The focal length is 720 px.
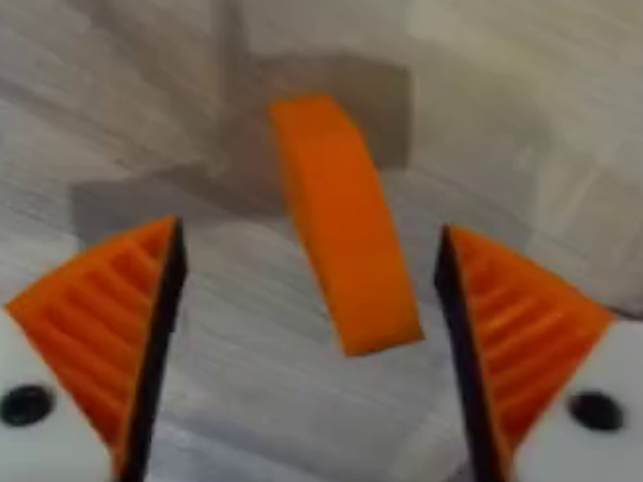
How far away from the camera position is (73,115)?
219mm

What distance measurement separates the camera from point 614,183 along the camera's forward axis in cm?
27.0

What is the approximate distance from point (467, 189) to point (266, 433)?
12.3cm

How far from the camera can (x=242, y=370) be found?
27.1 cm

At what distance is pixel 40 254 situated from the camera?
235 mm

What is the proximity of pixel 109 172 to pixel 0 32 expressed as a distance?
2.04 inches

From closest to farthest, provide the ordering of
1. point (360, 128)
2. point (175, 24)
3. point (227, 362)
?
point (175, 24), point (360, 128), point (227, 362)

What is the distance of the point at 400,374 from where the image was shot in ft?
0.941

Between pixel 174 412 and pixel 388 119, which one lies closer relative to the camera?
pixel 388 119

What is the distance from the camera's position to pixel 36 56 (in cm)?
20.9

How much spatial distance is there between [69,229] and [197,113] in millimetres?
57

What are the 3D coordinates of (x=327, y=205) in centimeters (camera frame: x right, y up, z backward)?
(0.1, 0.9, -17.9)

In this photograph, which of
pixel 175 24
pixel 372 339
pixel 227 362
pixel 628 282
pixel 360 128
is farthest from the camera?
pixel 628 282

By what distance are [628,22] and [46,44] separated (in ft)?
0.621

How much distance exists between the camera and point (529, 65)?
0.244 metres

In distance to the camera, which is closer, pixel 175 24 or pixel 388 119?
pixel 175 24

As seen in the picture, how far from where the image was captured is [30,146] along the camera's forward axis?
22.0 cm

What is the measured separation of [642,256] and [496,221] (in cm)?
6.7

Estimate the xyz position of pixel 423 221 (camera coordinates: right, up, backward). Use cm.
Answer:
(3.7, 0.7, -26.0)

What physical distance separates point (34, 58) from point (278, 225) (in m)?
0.094

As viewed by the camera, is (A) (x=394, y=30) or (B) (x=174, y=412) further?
(B) (x=174, y=412)

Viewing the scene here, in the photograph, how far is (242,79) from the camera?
225 mm

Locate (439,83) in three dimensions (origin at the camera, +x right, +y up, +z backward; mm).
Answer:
(39, 53, -239)
